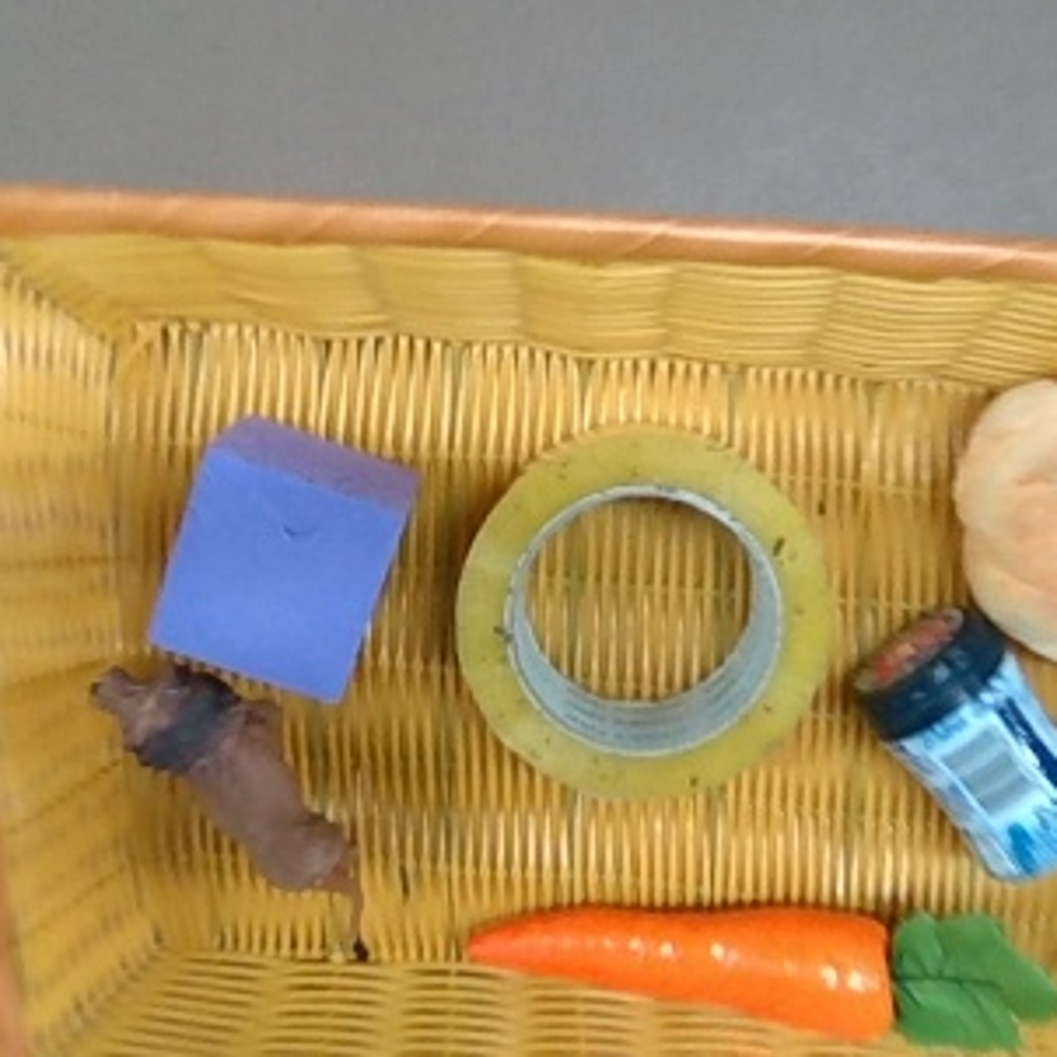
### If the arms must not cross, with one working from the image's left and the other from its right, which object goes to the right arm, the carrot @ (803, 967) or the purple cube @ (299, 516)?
The carrot.

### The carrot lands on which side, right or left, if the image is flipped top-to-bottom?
Right.

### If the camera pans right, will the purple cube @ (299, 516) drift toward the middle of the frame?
No.

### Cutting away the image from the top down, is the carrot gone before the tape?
No.

